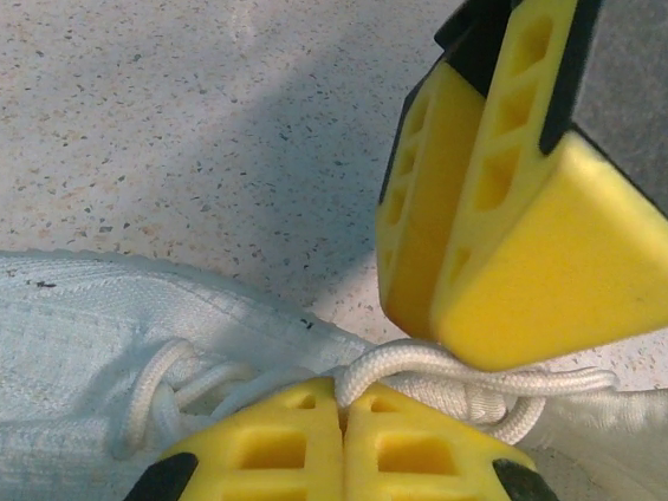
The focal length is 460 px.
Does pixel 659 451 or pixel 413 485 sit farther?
pixel 659 451

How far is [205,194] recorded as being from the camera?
0.204 m

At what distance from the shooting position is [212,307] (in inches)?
5.58

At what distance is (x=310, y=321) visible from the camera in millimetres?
147

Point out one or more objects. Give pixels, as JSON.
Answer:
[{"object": "lace", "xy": [415, 369]}]

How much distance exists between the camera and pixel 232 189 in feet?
0.685

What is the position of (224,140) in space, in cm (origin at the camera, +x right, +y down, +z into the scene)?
(-5.4, -5.5, 22.7)

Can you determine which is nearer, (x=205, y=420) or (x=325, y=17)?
(x=205, y=420)

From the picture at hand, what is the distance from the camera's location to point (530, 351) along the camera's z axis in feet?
0.241

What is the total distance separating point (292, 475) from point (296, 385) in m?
0.027

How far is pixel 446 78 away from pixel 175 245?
0.125 m

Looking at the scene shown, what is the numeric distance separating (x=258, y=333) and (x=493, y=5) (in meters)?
0.109

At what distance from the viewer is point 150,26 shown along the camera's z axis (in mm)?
271

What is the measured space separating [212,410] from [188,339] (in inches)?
1.11

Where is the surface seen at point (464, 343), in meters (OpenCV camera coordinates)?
(0.022, 0.015, 0.076)

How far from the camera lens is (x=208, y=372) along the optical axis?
0.381 ft

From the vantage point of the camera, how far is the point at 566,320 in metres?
0.068

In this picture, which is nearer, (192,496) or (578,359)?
(192,496)
